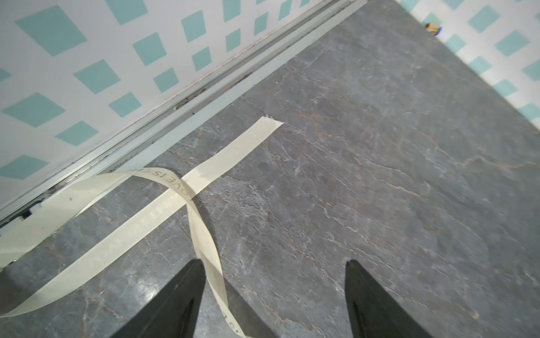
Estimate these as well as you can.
[request] How distant is the cream ribbon located at (72, 200) from the gripper fingertips?
A) 231 millimeters
B) 454 millimeters
[reply] A
